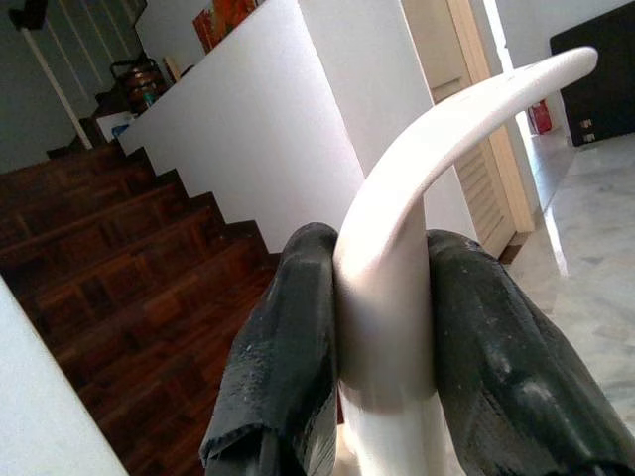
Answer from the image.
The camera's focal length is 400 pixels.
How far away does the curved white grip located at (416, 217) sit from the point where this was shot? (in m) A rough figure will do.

0.07

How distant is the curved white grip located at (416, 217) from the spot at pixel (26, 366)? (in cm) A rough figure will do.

76

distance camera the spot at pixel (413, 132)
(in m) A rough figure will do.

0.07

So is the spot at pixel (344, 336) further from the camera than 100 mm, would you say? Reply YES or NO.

NO.

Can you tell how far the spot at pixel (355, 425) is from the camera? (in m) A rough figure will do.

0.08

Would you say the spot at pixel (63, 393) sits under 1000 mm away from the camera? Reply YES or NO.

YES.

